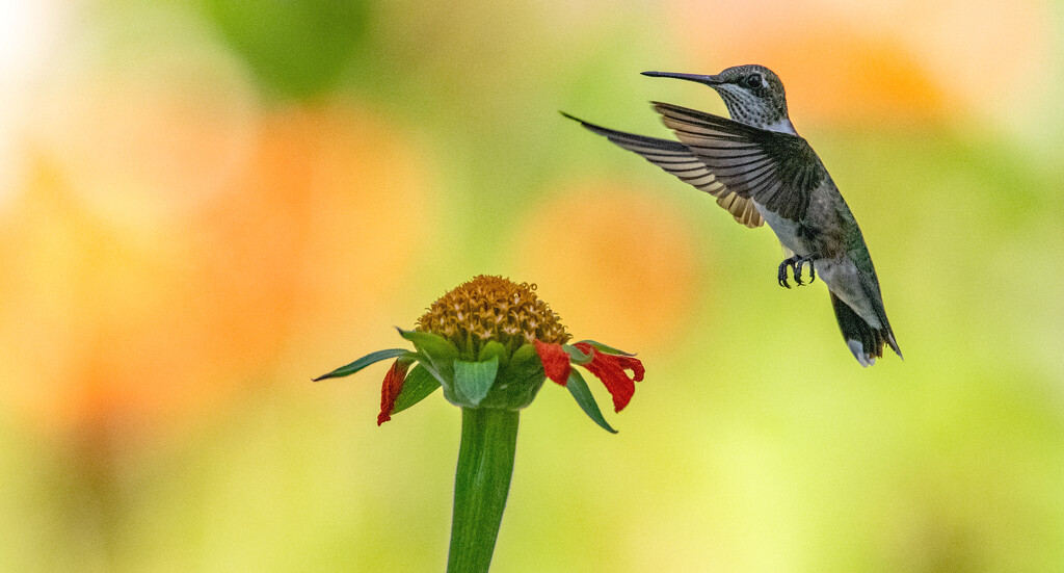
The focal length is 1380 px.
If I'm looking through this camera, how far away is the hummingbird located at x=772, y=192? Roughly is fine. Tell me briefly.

About 29 cm from the camera.

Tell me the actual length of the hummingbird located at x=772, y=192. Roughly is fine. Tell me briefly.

About 8 cm.

